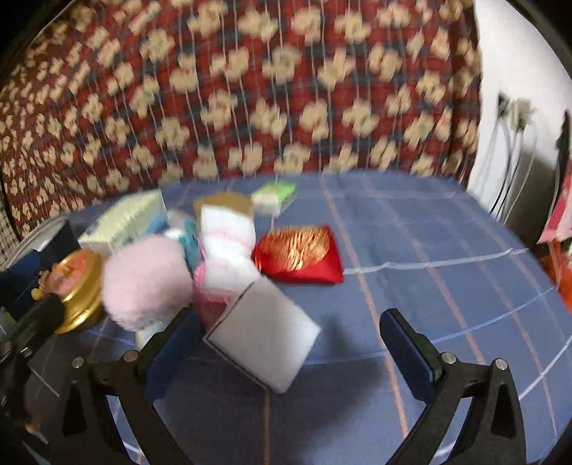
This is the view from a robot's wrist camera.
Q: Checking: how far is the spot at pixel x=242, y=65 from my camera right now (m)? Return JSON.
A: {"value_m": 0.297}
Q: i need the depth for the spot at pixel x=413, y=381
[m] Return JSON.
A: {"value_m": 0.065}
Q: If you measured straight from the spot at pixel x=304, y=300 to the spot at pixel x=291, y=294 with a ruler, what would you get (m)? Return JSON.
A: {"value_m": 0.013}
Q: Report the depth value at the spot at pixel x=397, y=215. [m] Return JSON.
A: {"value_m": 0.305}
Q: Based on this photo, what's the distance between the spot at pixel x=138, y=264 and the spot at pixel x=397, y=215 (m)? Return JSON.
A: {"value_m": 0.329}
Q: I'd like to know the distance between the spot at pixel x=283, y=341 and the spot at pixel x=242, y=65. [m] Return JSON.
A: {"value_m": 0.433}
